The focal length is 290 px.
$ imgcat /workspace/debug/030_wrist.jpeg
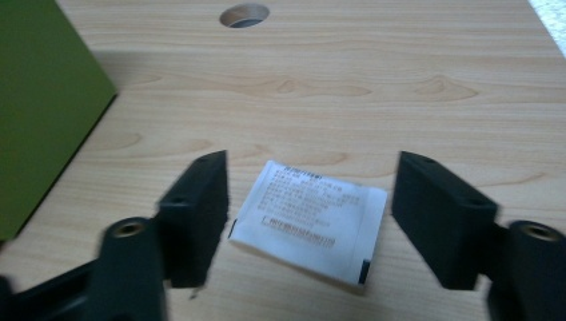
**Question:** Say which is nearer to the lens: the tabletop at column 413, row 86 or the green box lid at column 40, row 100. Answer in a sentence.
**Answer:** Of the tabletop at column 413, row 86 and the green box lid at column 40, row 100, the camera is closer to the green box lid.

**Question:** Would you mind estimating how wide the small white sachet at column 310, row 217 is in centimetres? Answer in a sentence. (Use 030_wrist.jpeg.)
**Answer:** The small white sachet at column 310, row 217 is roughly 4.6 cm across.

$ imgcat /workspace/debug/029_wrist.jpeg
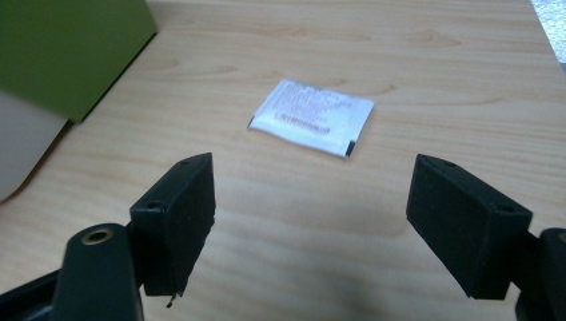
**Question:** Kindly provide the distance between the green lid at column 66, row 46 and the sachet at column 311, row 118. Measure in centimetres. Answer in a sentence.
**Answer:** Going straight from the green lid at column 66, row 46 to the sachet at column 311, row 118 covers 15.9 cm.

